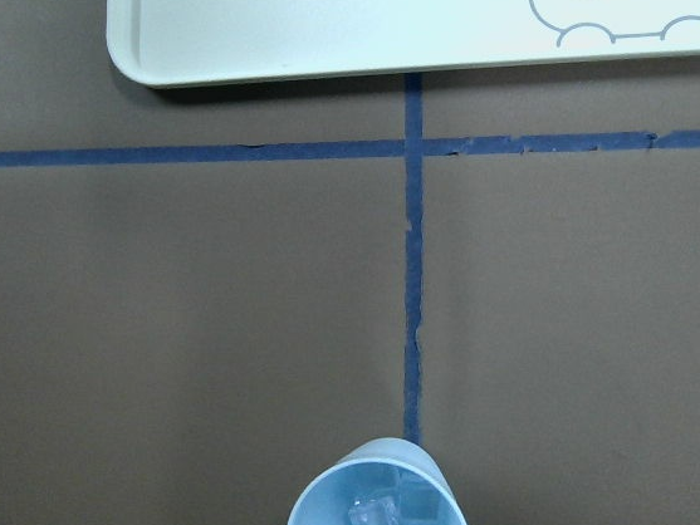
i need the depth for pixel <434, 189>
In centimeters, please. Tell me briefly.
=> Pixel <434, 189> sits about 32.5 cm away.
how far is it pixel <483, 412> to pixel <434, 189>
In centimeters, please. Tell me briefly.
=> Straight line: 12.5 cm.
What's the depth to pixel <160, 161> in centimeters? Tell me briefly.
=> Maybe 34.9 cm.
does pixel <483, 412> sit further than 40 cm away from the lens
=> No.
